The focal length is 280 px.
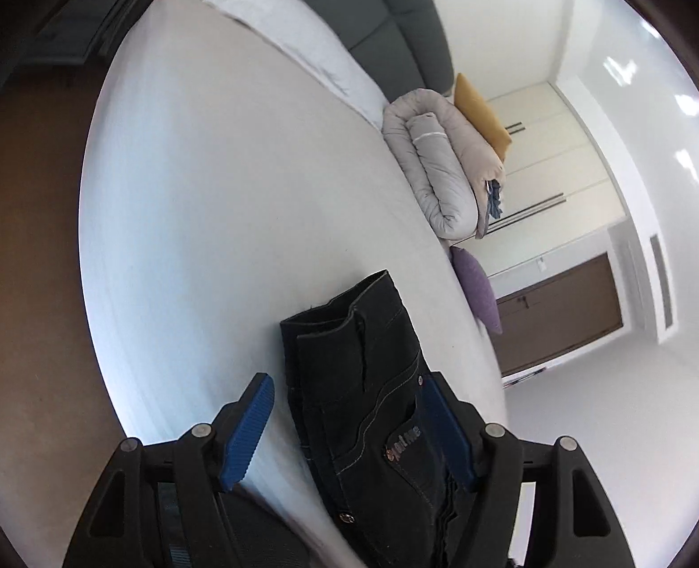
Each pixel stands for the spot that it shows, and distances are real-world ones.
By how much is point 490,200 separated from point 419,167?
0.382 m

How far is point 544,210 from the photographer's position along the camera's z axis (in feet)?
6.991

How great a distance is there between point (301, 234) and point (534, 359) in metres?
3.663

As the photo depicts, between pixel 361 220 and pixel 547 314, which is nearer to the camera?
pixel 361 220

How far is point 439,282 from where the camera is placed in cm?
74.3

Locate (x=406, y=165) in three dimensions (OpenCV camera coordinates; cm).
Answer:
(24.4, -51.3, 108.1)

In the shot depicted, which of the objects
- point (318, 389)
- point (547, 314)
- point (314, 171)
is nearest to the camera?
point (318, 389)

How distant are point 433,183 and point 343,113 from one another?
1.602 feet

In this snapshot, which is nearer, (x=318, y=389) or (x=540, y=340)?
(x=318, y=389)

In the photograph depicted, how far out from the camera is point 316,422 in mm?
135

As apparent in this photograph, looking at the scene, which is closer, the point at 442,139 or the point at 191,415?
the point at 191,415

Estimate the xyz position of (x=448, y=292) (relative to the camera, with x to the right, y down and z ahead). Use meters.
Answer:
(0.302, 0.024, 0.800)

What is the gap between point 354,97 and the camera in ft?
3.055

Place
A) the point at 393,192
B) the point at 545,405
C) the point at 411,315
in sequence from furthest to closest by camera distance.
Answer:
the point at 545,405, the point at 393,192, the point at 411,315

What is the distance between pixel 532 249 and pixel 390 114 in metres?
1.979

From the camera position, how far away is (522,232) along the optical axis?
225.3 centimetres

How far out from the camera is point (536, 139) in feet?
6.770

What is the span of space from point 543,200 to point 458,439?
2931 mm

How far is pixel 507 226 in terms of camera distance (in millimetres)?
2308

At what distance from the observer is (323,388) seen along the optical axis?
143mm

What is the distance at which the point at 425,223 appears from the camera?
3.171ft

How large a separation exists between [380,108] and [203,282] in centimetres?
136.1

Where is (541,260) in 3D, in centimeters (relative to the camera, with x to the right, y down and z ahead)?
(232.3, -33.4, 271.8)
